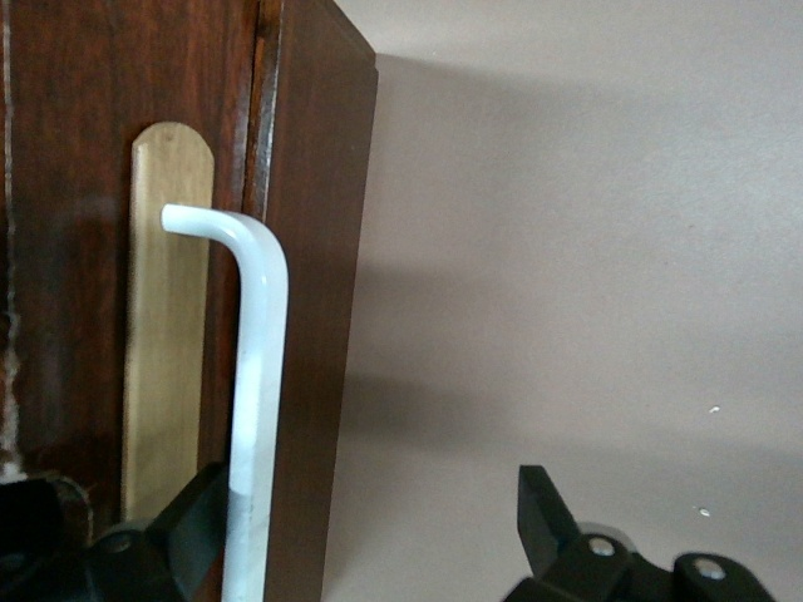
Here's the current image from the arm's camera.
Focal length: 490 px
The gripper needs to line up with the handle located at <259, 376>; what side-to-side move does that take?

Around 2.8 cm to the left.

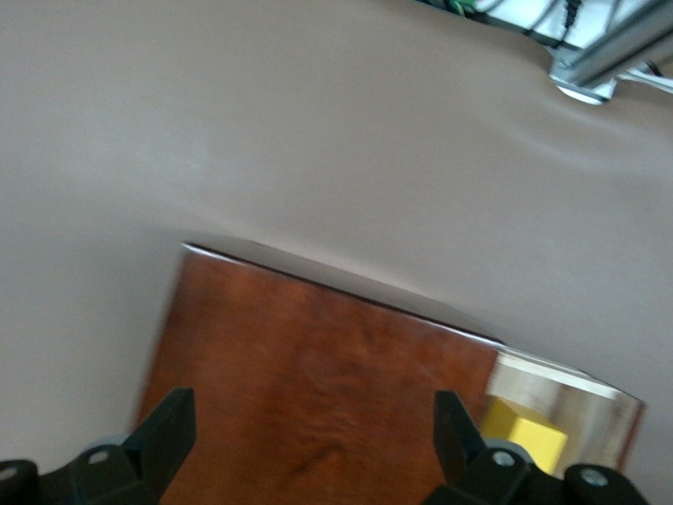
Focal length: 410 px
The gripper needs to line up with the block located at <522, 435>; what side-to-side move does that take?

Around 17.3 cm to the right.

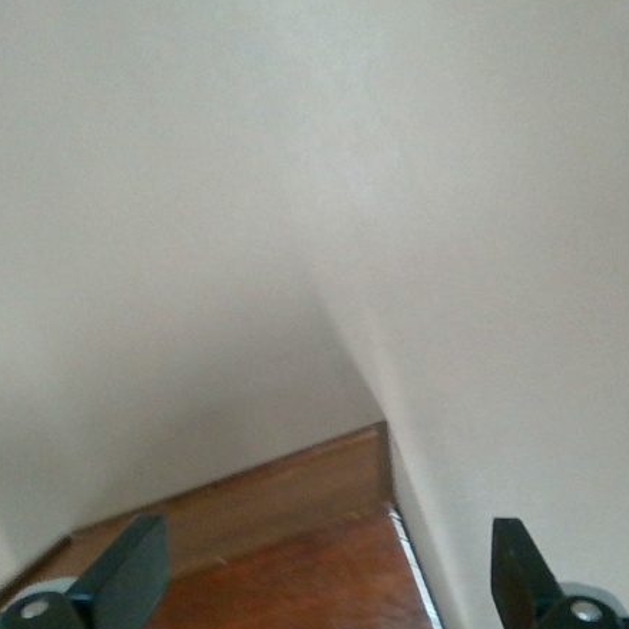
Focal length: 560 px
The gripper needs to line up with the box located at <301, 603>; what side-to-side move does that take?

Around 2.8 cm to the left.

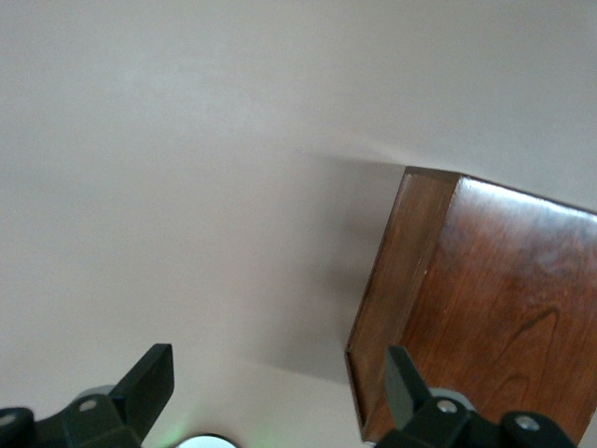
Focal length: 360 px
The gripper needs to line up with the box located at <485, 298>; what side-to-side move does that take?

Around 21.8 cm to the right.

